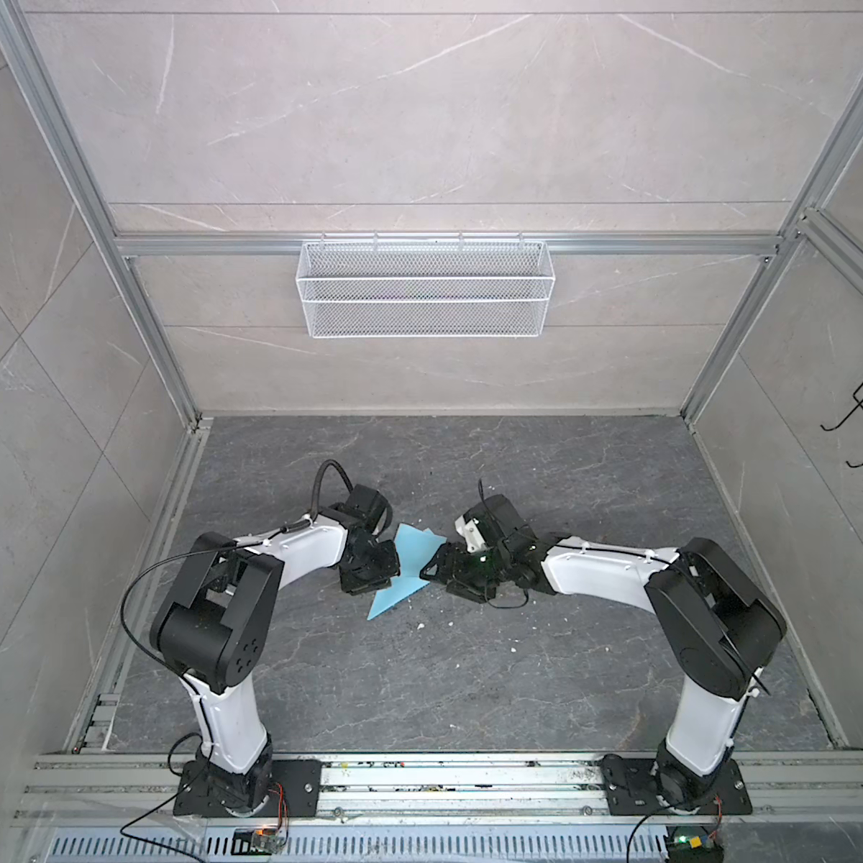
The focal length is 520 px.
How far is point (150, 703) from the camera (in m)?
0.83
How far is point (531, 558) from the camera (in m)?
0.69
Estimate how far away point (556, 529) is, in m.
1.04
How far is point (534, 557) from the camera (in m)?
0.69
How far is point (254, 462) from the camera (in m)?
1.15
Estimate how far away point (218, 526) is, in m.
1.04
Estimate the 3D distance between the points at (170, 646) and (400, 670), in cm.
44.5
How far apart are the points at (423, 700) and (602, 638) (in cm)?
32.3
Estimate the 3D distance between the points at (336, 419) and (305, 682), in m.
0.59
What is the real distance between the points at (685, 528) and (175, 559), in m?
0.94
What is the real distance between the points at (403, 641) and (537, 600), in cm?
25.0
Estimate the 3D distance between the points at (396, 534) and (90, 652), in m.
0.57
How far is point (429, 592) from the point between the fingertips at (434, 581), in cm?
4.3
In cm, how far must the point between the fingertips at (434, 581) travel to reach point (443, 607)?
5.3
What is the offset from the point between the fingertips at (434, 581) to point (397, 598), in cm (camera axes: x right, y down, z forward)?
-6.5, 3.4, 1.3
